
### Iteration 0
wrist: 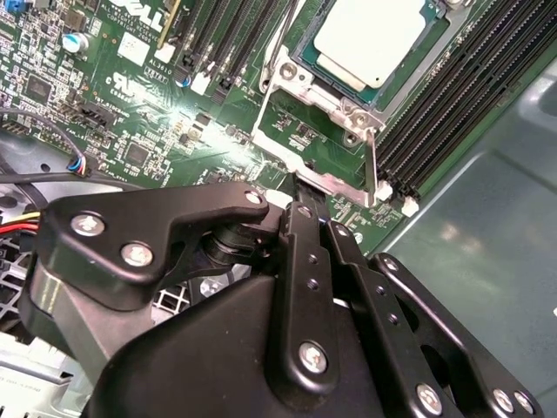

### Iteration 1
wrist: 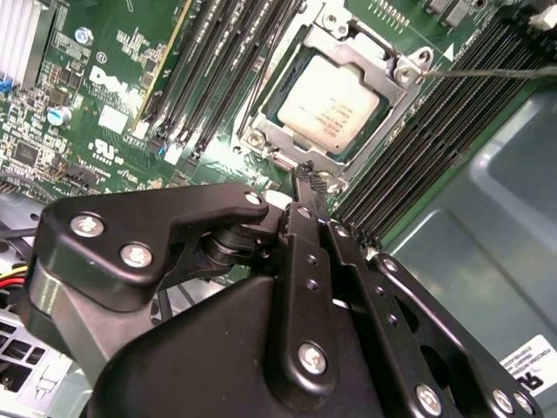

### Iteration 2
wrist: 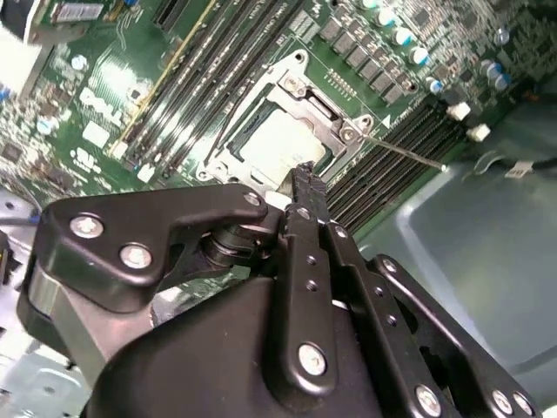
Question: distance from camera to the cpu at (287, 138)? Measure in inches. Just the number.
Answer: 8.2

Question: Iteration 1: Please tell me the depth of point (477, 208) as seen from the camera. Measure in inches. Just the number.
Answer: 7.2

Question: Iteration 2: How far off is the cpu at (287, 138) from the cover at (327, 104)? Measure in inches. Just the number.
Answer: 1.2

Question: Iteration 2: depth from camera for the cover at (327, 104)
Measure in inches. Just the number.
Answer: 7.8

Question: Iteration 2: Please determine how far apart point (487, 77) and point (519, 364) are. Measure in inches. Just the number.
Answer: 6.0

